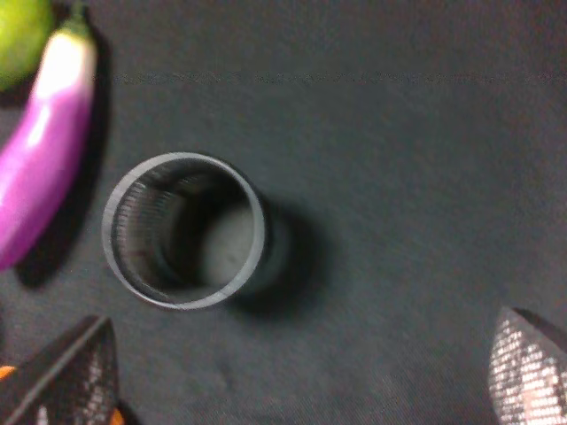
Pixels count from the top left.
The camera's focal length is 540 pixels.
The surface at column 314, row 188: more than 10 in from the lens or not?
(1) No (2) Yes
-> 2
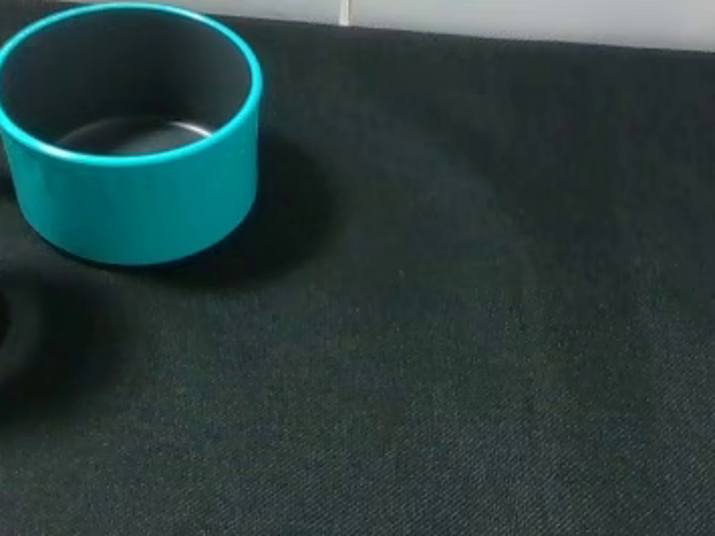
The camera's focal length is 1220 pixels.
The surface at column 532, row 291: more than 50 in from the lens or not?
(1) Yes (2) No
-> 2
